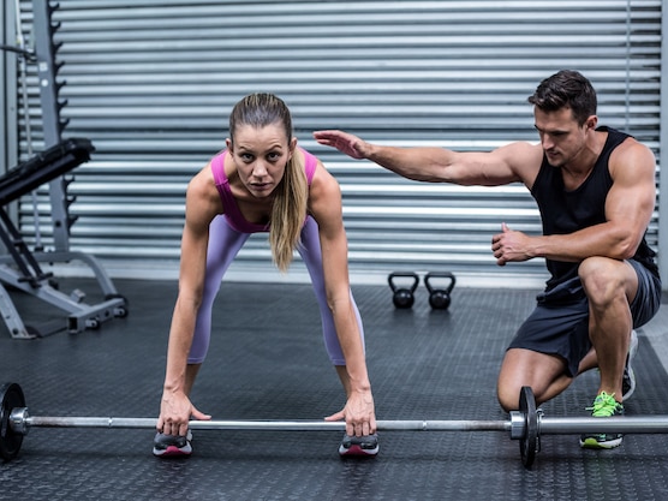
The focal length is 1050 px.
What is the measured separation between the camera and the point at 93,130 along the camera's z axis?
21.5 feet

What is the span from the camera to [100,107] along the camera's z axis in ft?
21.5

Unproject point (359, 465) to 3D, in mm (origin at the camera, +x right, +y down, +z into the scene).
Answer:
(63, 524, 2554)

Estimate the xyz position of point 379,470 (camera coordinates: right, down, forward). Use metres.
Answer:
(0.11, 0.53, 2.52)

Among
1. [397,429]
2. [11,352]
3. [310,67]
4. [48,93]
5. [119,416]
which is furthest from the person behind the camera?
[310,67]

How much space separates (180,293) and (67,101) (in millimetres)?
4208

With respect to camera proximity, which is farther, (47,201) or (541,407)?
(47,201)

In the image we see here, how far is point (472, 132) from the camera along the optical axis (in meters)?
6.07

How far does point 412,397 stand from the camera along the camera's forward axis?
10.9ft

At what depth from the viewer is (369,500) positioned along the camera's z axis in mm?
2294

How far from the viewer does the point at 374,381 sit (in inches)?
140

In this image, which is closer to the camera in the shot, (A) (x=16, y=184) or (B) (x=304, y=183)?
(B) (x=304, y=183)

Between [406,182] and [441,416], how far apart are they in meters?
3.24

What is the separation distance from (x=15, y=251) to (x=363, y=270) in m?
2.27

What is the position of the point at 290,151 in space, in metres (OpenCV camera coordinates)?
(-0.10, -0.23, 2.47)

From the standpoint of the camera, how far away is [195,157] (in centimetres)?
641

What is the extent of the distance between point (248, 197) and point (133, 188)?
4.01 metres

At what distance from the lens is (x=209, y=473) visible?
2.50 metres

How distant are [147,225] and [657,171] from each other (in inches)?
120

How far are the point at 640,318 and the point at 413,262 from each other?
3272mm

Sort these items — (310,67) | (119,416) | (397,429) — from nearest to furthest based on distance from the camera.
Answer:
(397,429), (119,416), (310,67)

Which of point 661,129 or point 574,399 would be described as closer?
point 574,399

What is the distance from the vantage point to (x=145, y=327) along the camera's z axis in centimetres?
468
